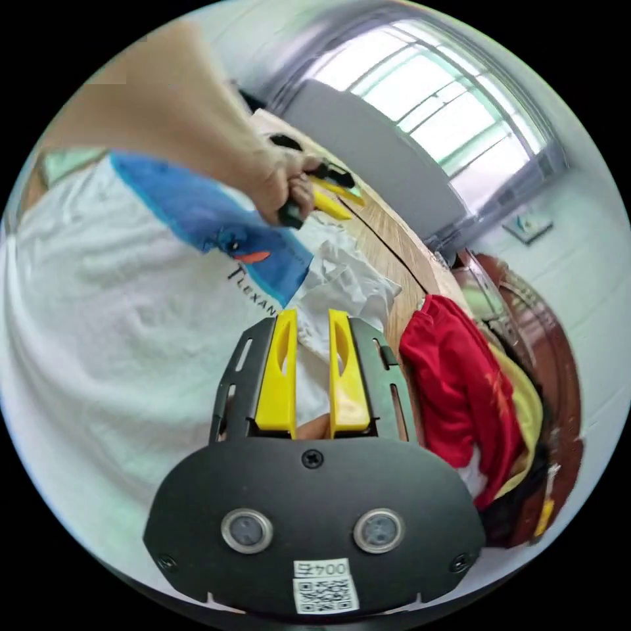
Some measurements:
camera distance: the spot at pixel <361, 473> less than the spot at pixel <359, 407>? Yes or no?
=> yes
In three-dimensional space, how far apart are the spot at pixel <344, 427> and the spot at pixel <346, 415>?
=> about 0.004 metres
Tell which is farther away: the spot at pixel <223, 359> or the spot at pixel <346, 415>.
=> the spot at pixel <223, 359>
